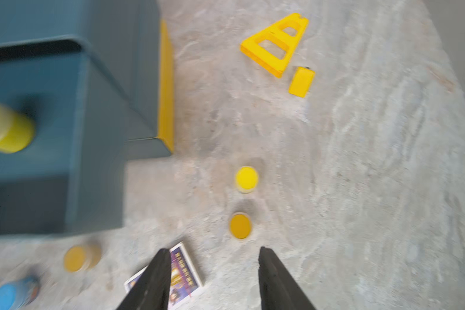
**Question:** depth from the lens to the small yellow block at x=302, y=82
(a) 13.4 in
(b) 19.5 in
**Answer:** (a) 13.4 in

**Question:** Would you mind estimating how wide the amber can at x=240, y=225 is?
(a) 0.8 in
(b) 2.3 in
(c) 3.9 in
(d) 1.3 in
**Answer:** (d) 1.3 in

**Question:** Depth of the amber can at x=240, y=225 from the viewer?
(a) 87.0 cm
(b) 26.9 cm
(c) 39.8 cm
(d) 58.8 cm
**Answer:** (b) 26.9 cm

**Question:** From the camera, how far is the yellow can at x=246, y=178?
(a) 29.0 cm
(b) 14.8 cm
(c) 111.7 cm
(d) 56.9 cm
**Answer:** (a) 29.0 cm

